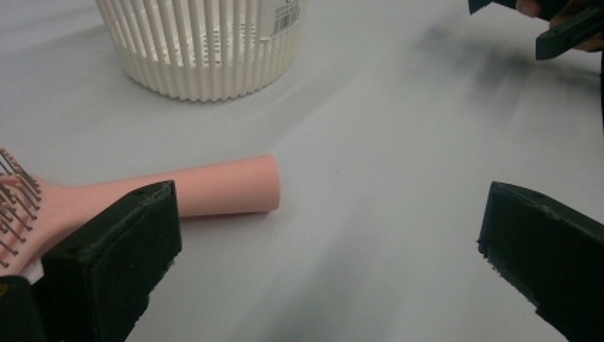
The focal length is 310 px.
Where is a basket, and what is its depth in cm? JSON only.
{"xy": [207, 50], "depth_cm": 18.8}
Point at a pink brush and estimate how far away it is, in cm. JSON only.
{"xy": [47, 210], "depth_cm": 14.8}
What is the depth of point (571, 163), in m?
0.253
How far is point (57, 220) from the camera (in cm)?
14.5
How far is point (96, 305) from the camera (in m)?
0.056
